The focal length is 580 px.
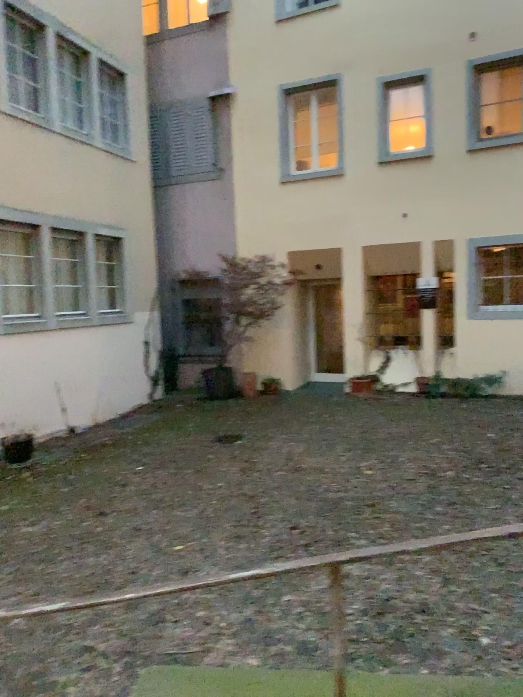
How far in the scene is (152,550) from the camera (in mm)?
4133

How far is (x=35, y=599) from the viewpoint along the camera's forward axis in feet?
11.4

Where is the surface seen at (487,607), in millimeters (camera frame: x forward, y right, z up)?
(3080, 1212, -1421)

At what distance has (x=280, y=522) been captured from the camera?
4523mm

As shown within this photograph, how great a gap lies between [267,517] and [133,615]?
5.13 feet

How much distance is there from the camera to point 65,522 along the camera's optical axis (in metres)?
4.65

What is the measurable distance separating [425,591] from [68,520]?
2880 mm

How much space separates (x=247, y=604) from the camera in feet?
10.9

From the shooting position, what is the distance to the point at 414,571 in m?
3.51

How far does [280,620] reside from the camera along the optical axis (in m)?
3.07

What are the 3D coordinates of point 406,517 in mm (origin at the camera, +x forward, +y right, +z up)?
(4430, 1116, -1355)

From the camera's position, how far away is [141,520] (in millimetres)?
4684

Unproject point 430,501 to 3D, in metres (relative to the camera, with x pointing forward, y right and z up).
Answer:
(4.74, 1.40, -1.31)

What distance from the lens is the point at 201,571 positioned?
375 cm
